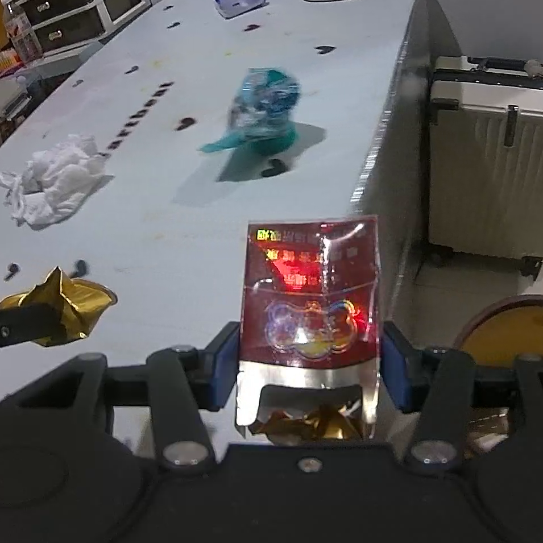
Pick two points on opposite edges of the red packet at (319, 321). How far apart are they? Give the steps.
Physical span ~ 4.4 cm
Endpoints: (242, 318), (379, 325)
Span in pixels = sqrt((379 - 242)**2 + (325 - 318)**2) = 137 px
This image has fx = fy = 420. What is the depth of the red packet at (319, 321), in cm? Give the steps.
Depth = focal length * physical span / span in pixels = 420 * 4.4 / 137 = 13.5 cm
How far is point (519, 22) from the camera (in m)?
0.799
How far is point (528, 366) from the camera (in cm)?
8.1
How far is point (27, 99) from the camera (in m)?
0.864
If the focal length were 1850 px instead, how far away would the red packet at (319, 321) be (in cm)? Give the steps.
Depth = focal length * physical span / span in pixels = 1850 * 4.4 / 137 = 59.4 cm
